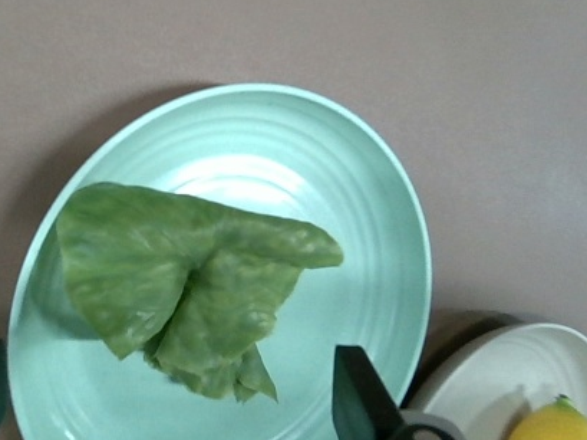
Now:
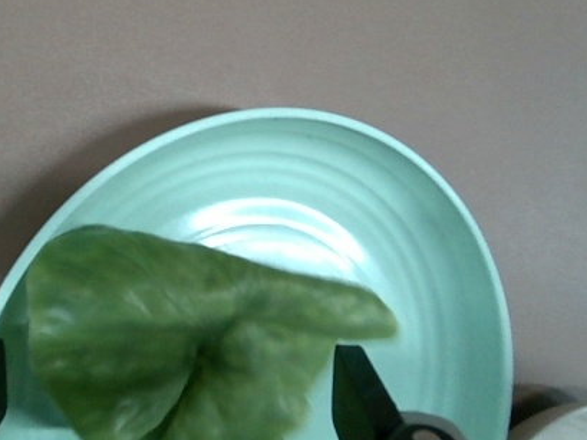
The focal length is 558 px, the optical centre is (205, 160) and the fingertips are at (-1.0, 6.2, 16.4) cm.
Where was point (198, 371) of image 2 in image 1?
[188, 289]
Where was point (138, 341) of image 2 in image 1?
[143, 269]
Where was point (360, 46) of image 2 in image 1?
[323, 25]
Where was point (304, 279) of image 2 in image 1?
[268, 218]
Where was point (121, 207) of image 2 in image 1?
[123, 167]
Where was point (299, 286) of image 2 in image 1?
[263, 224]
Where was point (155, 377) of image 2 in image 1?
[156, 295]
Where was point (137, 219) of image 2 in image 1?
[135, 175]
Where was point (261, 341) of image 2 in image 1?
[236, 267]
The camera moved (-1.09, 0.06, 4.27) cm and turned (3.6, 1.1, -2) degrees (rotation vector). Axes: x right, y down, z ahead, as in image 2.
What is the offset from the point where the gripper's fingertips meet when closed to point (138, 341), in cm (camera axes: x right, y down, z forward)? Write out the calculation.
Same point in image 1: (143, 269)
Lens distortion: small
Corrected for the turn = (143, 269) rotated by (-3.6, -1.1, 2) degrees = (127, 304)
Parallax in y = 304 - 341 = -37 px
Pixels from centre = 304 - 160 = 144 px
Depth = (focal length · move down - pixels from centre · move ahead) / parallax = (558 · 0.06 - 144 · 4.27) / (-37) = (33.48 - 614.88) / (-37) = -581.4 / (-37) = 15.7 cm
Right of the camera = (x - centre x) · depth / focal length = (138 - 205) · 15.7 / 558 = -1.9 cm
Down from the camera = (y - centre y) · depth / focal length = (341 - 160) · 15.7 / 558 = 5.1 cm
Offset = (right, down, depth) - fingertips = (-1.9, 5.1, 15.7) - (-1.0, 6.2, 16.4) = (-0.9, -1.1, -0.7) cm
Between the fingers? maybe
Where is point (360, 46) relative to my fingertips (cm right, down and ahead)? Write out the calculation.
Same point in image 1: (323, 25)
Lens distortion: small
Corrected for the turn = (323, 25) rotated by (-3.6, -1.1, 2) degrees = (314, 66)
Parallax in x = 314 - 360 = -46 px
Pixels from centre = 314 - 205 = 109 px
Depth = (focal length · move right - pixels from centre · move ahead) / parallax = (558 · (-1.09) - 109 · 4.27) / (-46) = (-608.22 - 465.43) / (-46) = -1073.65 / (-46) = 23.3 cm
Right of the camera = (x - centre x) · depth / focal length = (360 - 205) · 23.3 / 558 = 6.5 cm
Down from the camera = (y - centre y) · depth / focal length = (46 - 160) · 23.3 / 558 = -4.8 cm
Offset = (right, down, depth) - fingertips = (6.5, -4.8, 23.3) - (-1.0, 6.2, 16.4) = (7.5, -11.0, 6.9) cm
Between the fingers? no
